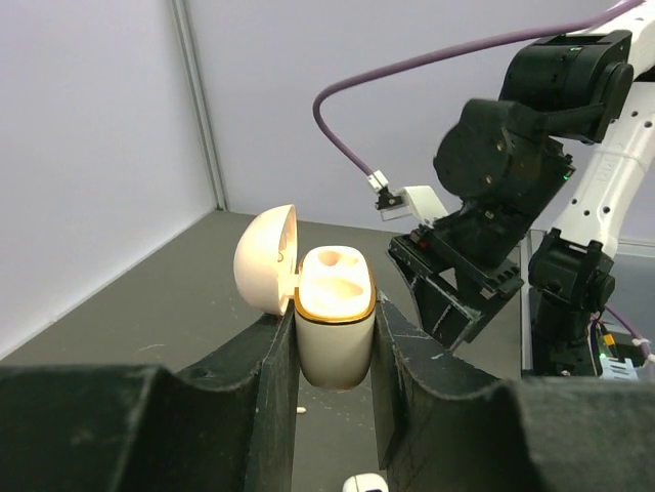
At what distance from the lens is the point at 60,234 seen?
680 millimetres

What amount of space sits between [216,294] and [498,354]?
1.511 feet

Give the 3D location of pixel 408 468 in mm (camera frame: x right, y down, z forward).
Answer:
(13, 37, 66)

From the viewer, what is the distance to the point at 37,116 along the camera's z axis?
0.621 m

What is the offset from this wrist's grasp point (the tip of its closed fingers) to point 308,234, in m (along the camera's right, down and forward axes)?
(-0.053, -0.046, 0.721)

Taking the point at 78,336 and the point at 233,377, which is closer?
the point at 233,377

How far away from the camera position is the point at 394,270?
2.386ft

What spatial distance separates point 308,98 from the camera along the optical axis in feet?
2.764

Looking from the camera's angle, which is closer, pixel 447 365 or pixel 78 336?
pixel 447 365

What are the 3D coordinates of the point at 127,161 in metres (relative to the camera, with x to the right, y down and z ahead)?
(-0.407, -0.169, 0.786)

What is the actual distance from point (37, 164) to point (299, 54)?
50.9 centimetres

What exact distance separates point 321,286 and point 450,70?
71.7 centimetres

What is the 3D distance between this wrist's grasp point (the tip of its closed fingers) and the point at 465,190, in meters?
0.168

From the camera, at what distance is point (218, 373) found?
7.4 cm

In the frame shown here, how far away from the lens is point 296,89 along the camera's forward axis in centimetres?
84.4

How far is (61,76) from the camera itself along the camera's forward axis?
0.646m

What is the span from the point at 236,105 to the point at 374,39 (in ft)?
1.147

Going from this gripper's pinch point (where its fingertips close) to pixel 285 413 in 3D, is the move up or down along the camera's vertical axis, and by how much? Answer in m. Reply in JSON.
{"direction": "down", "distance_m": 0.021}

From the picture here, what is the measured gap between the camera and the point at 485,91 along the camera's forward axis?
2.334ft

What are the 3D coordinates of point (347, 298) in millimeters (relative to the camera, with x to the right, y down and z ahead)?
(4, 14, 111)

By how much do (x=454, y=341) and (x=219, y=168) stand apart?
0.829 m

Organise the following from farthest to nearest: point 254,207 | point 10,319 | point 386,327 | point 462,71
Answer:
point 254,207
point 462,71
point 10,319
point 386,327

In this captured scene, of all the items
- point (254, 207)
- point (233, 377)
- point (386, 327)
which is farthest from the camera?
point (254, 207)

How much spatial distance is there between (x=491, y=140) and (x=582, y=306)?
31.6 cm

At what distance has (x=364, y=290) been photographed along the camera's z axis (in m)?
0.115

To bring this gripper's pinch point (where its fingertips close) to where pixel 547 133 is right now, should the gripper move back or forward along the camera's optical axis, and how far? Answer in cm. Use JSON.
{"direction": "forward", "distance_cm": 13.3}
